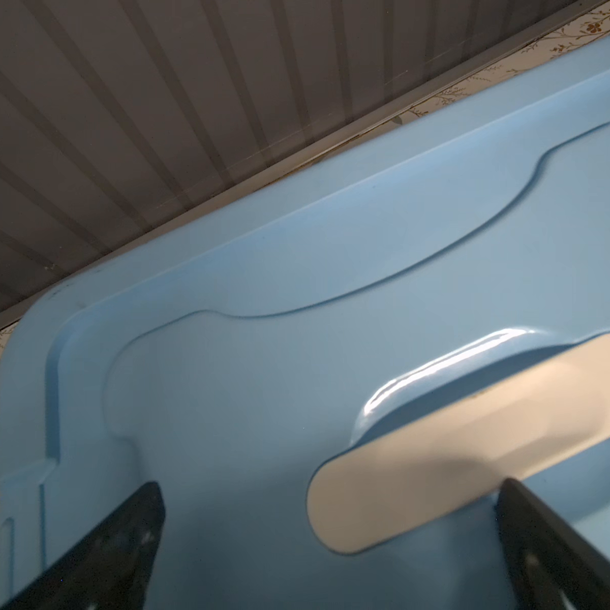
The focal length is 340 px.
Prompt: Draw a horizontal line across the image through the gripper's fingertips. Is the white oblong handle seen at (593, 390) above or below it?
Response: The white oblong handle seen at (593, 390) appears above the gripper's fingertips in the image.

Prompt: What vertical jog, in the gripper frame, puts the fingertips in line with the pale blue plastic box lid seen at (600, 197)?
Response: You'd move 6.4 cm up.

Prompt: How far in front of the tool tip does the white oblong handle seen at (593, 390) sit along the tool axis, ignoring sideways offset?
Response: Around 1.8 cm to go.

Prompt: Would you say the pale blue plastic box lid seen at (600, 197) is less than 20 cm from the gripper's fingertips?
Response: yes

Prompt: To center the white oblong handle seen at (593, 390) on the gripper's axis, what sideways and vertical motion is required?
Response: You'd move 8.0 cm right and 2.1 cm up.

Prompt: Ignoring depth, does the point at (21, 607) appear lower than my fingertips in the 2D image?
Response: Yes.

